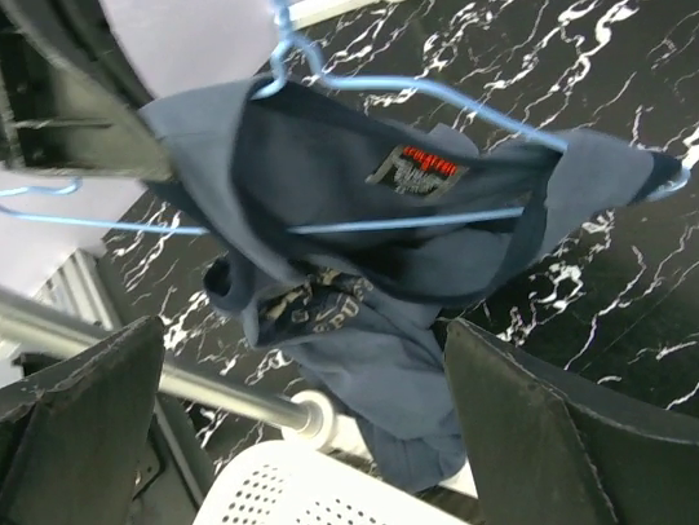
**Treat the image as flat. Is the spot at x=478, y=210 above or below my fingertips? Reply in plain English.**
The spot at x=478, y=210 appears above the fingertips in the image.

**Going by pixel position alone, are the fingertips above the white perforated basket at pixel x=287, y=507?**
Yes.

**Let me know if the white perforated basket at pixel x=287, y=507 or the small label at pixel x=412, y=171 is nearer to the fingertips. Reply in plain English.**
Considering the white perforated basket and the small label at pixel x=412, y=171, the one nearest the gripper tips turns out to be the small label.

